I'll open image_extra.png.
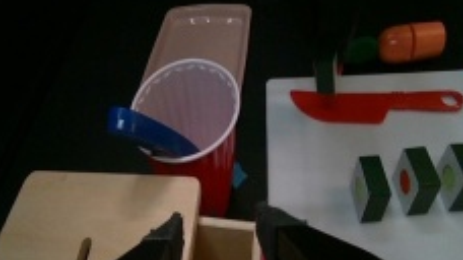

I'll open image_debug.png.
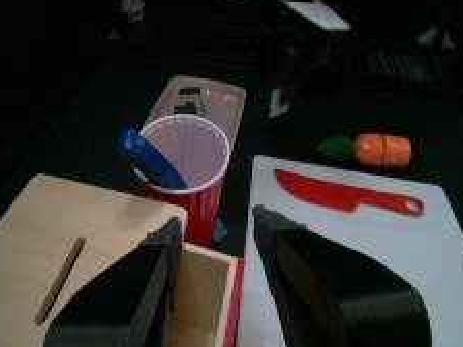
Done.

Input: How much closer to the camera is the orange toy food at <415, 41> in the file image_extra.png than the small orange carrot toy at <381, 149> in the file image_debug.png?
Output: 2.6 in
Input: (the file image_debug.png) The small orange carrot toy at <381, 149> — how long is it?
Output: about 4.8 in
